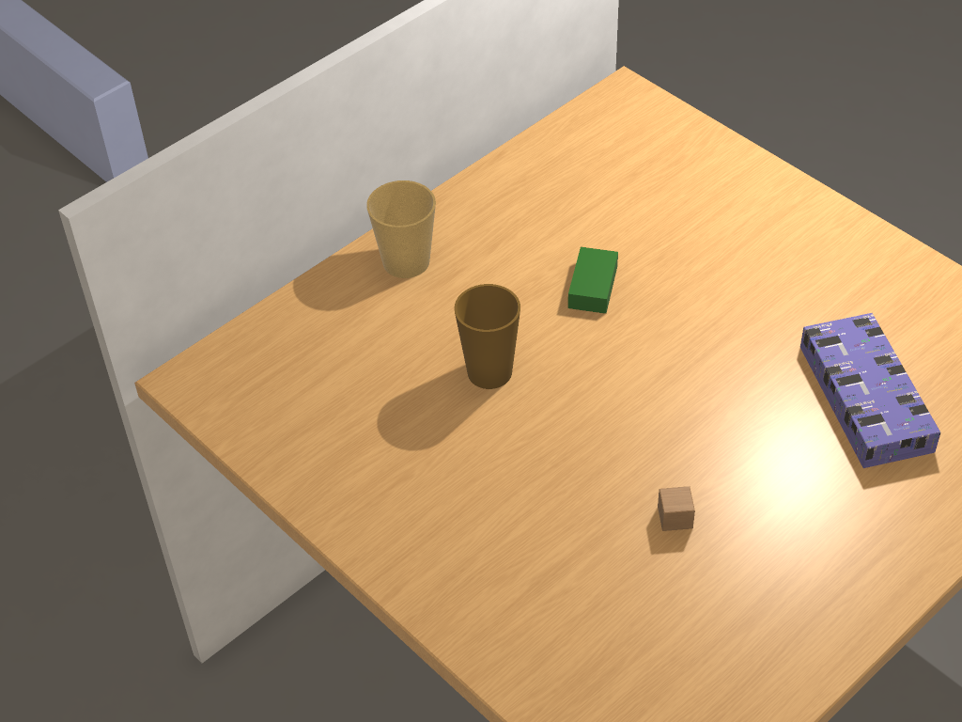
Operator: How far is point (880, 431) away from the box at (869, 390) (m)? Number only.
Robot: 0.06
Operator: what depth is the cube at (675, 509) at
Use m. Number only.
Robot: 1.71
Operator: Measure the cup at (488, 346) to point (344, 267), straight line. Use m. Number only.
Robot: 0.30
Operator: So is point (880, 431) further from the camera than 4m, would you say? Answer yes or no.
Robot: No
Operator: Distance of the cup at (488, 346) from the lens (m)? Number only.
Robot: 1.81
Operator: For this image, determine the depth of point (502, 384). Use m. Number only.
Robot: 1.88
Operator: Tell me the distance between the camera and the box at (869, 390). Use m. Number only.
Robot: 1.81
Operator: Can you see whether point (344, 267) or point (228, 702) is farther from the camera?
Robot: point (228, 702)
